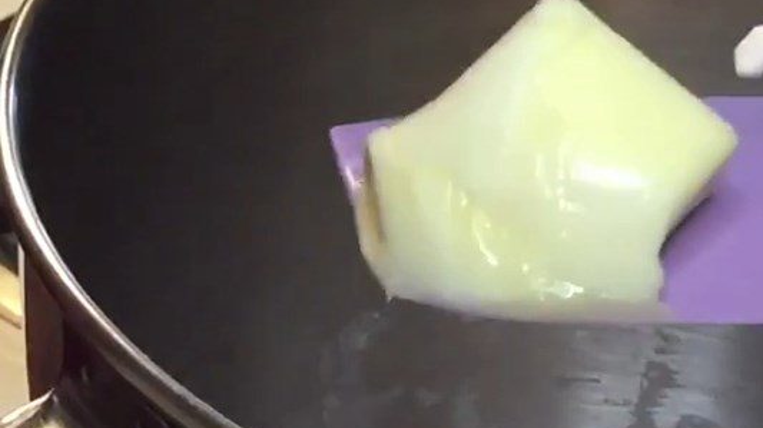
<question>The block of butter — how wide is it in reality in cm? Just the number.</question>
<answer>6.3</answer>
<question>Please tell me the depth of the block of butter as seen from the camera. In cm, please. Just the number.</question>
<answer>42.1</answer>
